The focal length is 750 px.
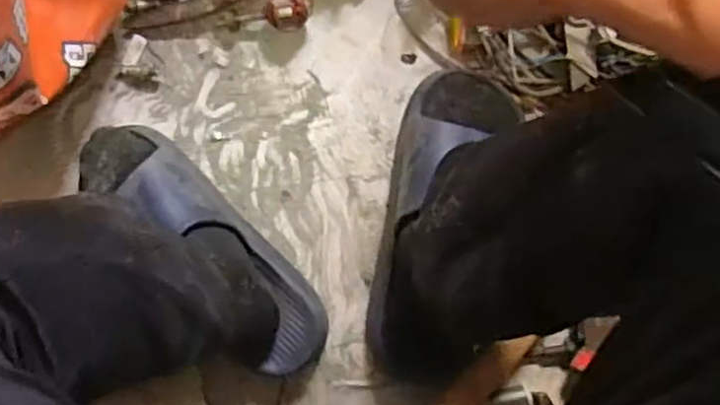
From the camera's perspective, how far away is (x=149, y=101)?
684 millimetres

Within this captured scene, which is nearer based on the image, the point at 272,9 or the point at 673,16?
the point at 673,16

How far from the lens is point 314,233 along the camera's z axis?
71.1 centimetres

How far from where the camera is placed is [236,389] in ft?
2.39

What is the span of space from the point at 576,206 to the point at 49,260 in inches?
12.65

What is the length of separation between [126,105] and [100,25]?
0.331 ft

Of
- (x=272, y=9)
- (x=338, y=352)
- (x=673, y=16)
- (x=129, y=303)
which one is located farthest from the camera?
(x=338, y=352)

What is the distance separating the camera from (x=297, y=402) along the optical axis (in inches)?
28.61

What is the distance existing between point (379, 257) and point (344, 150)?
0.10 meters

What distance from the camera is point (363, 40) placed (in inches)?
27.59

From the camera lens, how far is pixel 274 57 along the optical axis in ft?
2.29

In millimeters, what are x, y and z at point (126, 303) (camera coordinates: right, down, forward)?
(-159, 68, 497)

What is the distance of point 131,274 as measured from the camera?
49.9 centimetres

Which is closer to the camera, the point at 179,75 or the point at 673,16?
the point at 673,16

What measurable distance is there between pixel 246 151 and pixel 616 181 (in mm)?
365

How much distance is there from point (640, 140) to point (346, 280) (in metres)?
0.36

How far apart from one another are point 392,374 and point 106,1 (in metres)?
0.42

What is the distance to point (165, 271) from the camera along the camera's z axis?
1.709ft

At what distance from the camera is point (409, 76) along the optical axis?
69.5cm

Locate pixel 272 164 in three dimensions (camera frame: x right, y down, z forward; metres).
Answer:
(-0.086, -0.037, 0.704)

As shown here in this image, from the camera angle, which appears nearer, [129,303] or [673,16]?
[673,16]

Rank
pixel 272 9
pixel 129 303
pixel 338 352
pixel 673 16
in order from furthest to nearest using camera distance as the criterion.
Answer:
pixel 338 352 → pixel 272 9 → pixel 129 303 → pixel 673 16

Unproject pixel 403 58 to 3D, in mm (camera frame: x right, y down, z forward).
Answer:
(38, -135, 696)
